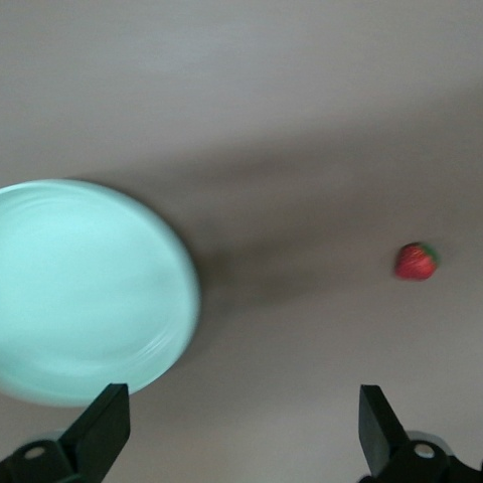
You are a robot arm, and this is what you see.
Coming at the strawberry at pixel column 418, row 261 from the side nearest the gripper: is that from the right or left in the image?

left

If the camera pans left, does the mint-green plate at pixel column 72, row 291 leave the frame later or earlier than whatever is at the centre right now?

later

